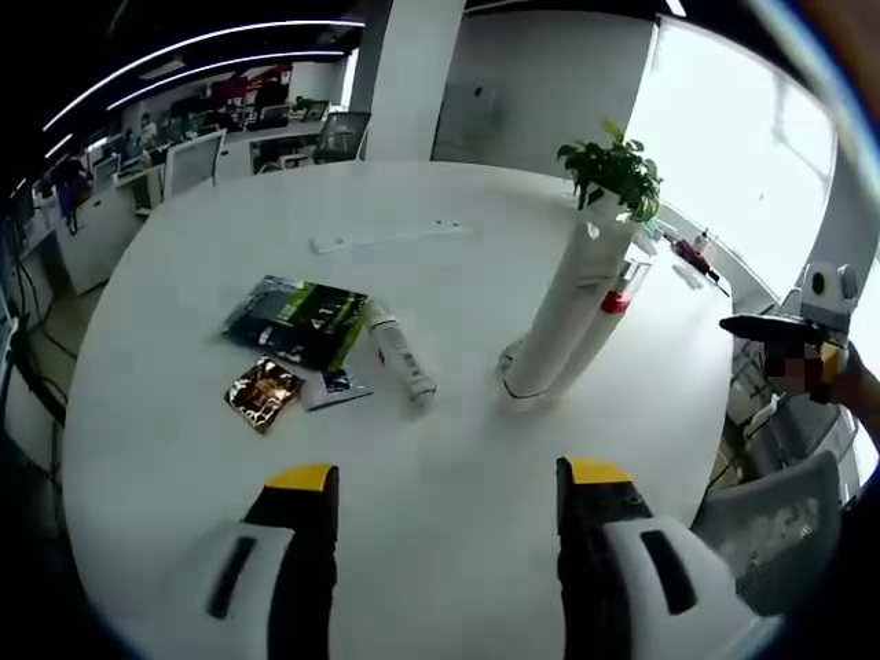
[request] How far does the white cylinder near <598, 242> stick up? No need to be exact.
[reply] roughly 18 centimetres
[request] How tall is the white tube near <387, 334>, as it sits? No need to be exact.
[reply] roughly 3 centimetres
